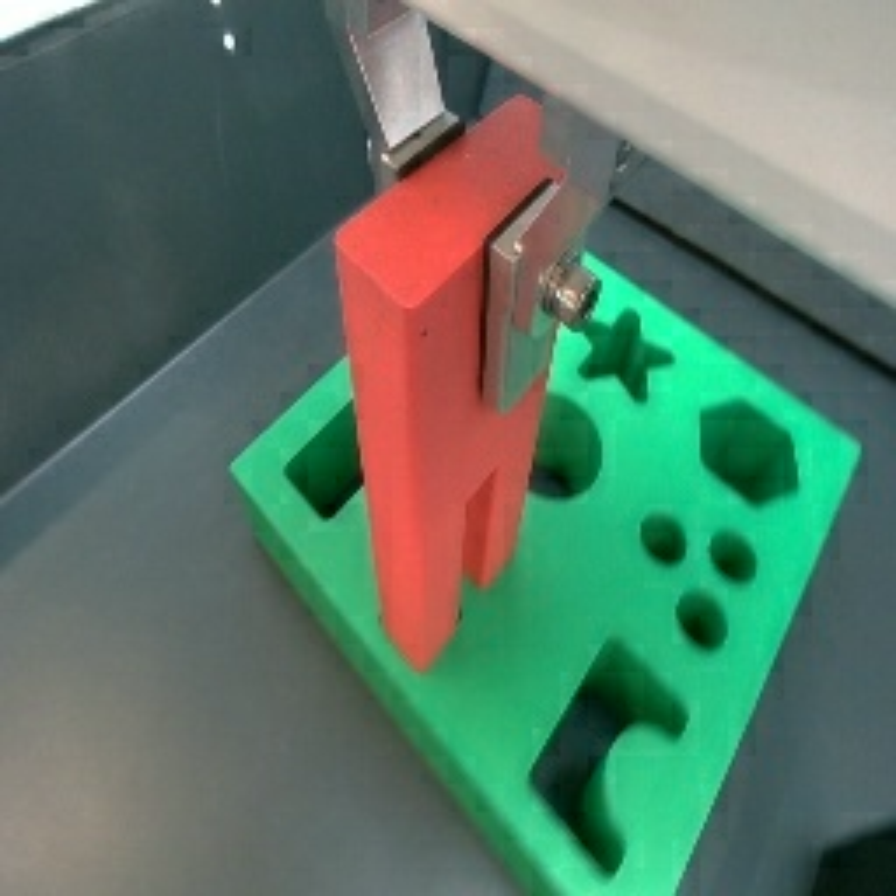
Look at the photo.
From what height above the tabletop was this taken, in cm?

26.9

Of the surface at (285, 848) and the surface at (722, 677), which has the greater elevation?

surface at (722, 677)

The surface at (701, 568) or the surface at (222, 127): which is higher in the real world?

surface at (222, 127)

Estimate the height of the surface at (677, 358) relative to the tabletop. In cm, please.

4.9

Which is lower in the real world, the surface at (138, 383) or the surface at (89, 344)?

surface at (138, 383)

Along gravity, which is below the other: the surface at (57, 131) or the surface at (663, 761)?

surface at (663, 761)

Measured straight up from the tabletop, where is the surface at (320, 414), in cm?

4.9

